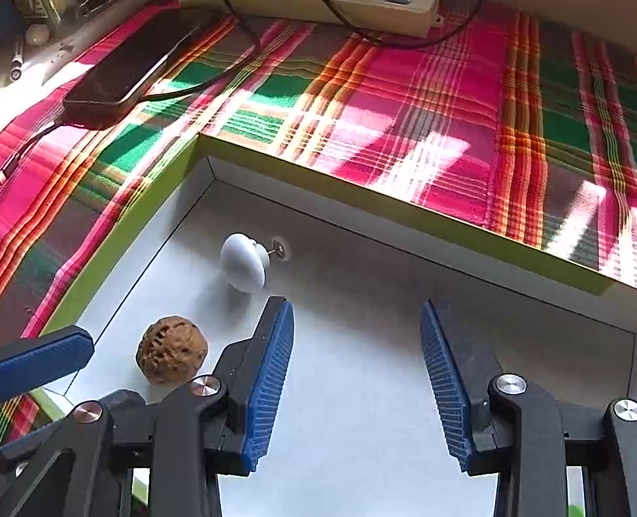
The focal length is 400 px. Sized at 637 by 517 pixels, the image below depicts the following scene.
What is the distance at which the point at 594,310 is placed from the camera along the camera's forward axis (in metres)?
0.15

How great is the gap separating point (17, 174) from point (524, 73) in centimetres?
40.2

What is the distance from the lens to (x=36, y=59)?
0.33m

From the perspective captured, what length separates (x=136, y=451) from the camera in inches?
2.83

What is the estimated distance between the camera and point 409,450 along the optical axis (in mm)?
143

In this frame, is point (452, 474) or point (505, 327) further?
point (505, 327)

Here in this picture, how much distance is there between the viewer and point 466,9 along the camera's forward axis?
315 mm

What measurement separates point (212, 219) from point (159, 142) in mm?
80

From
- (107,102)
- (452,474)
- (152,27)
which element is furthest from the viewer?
(152,27)

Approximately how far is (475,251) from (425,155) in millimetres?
80

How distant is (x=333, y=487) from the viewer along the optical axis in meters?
0.14

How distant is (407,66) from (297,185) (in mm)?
151

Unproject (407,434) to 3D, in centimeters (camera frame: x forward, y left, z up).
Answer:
(14.6, -3.3, -7.0)

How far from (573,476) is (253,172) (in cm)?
20.5

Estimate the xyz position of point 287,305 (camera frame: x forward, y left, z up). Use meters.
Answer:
(0.119, 0.009, -0.014)

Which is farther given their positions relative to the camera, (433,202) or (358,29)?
(358,29)

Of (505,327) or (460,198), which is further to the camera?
(460,198)

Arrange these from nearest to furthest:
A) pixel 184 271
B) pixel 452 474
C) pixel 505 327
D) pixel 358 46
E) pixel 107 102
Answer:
pixel 452 474 < pixel 505 327 < pixel 184 271 < pixel 107 102 < pixel 358 46

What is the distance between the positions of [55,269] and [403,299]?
0.618 ft

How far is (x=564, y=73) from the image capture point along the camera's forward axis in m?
0.26

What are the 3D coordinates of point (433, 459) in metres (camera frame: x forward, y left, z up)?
(0.140, -0.043, -0.080)

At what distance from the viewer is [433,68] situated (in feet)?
0.86

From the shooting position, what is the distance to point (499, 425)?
0.07 m
